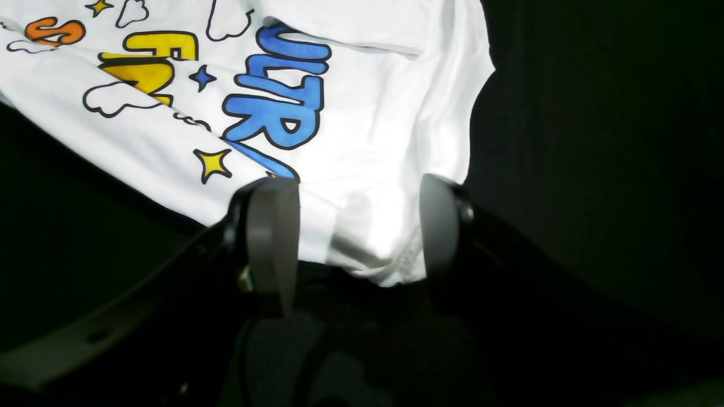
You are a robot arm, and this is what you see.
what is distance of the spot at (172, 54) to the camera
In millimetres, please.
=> approximately 292 mm
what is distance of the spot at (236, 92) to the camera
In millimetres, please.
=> approximately 274 mm
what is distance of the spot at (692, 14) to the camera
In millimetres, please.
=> approximately 331 mm
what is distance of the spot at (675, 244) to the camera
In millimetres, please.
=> approximately 258 mm
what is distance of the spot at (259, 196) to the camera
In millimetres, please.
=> approximately 85 mm
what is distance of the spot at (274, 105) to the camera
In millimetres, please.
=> approximately 270 mm
